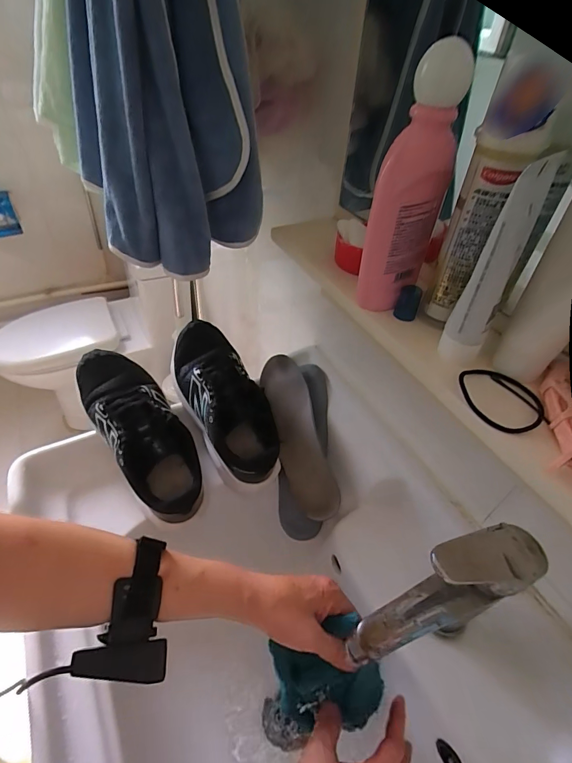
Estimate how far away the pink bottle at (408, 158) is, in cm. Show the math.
Edges: (461, 38), (368, 310)
True size across the view ≈ 22.6 cm
Apparent size = √((461 - 368)² + (310 - 38)²) = 287 px
Focal length ≈ 390 px
Distance from the camera = focal length × true size / apparent size = 390 × 22.6 / 287 = 30.7 cm
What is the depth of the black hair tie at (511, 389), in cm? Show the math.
Edges: (458, 377), (547, 422)
True size across the view ≈ 7.3 cm
Apparent size = √((547 - 458)² + (422 - 377)²) = 100 px
Distance from the camera = focal length × true size / apparent size = 390 × 7.3 / 100 = 28.5 cm
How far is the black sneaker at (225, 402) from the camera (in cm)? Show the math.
Edges: (185, 327), (268, 480)
True size across the view ≈ 25.3 cm
Apparent size = √((268 - 185)² + (480 - 327)²) = 174 px
Distance from the camera = focal length × true size / apparent size = 390 × 25.3 / 174 = 56.7 cm
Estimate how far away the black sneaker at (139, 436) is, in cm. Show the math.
Edges: (94, 349), (194, 515)
True size across the view ≈ 25.7 cm
Apparent size = √((194 - 94)² + (515 - 349)²) = 194 px
Distance from the camera = focal length × true size / apparent size = 390 × 25.7 / 194 = 51.7 cm
